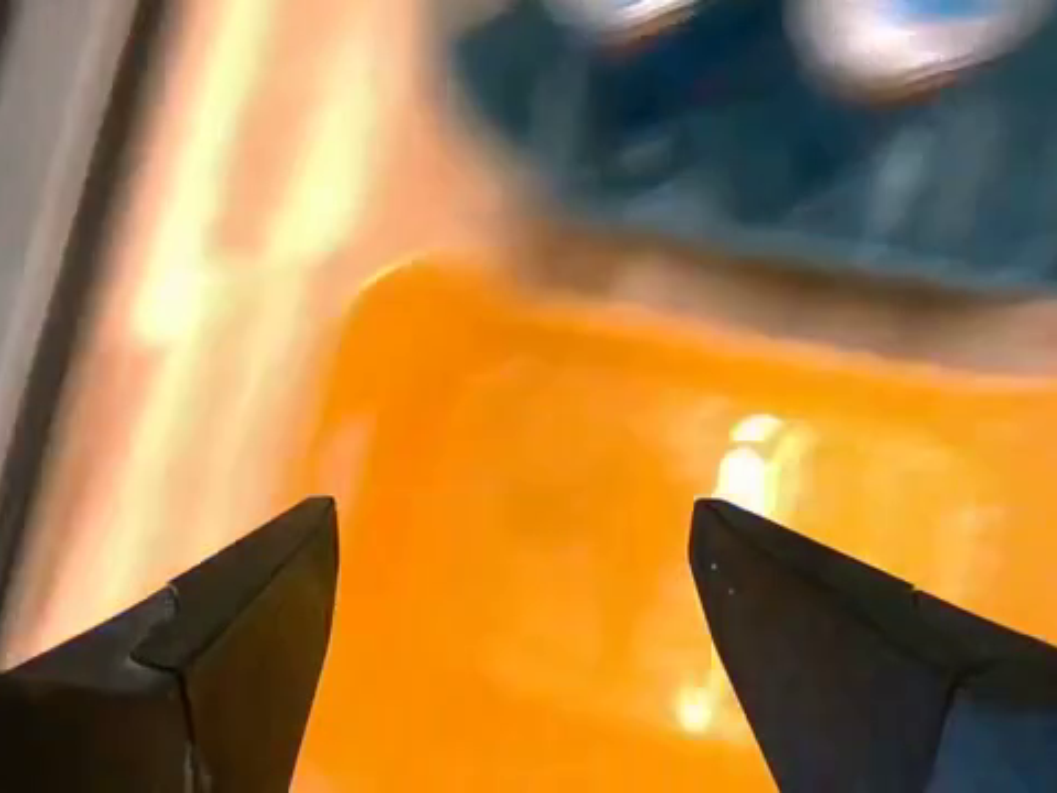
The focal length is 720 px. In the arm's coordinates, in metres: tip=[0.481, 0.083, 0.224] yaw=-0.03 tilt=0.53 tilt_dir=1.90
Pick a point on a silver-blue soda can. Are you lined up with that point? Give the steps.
Silver-blue soda can: pixel (884, 45)
Where the gripper would land: (574, 513)
Gap right in the image ≈ 0.091 m
Gap up in the image ≈ 0.127 m
Image right, in the arm's axes = (cos(yaw), sin(yaw)) = (cos(-0.03), sin(-0.03)) = (1.000, -0.030)
Image up, in the arm's axes = (-sin(yaw), cos(yaw)) = (0.030, 1.000)
Move = gap right · image right + gap up · image up = 0.091 · (1.000, -0.030) + 0.127 · (0.030, 1.000) = (0.095, 0.124) m
Target = tip + move = (0.481, 0.083) + (0.095, 0.124) = (0.576, 0.207) m
Length of the move = √(0.095² + 0.124²) = 0.156 m
Lined up (within 0.02 m)? 0.156 ≥ 0.02, so no
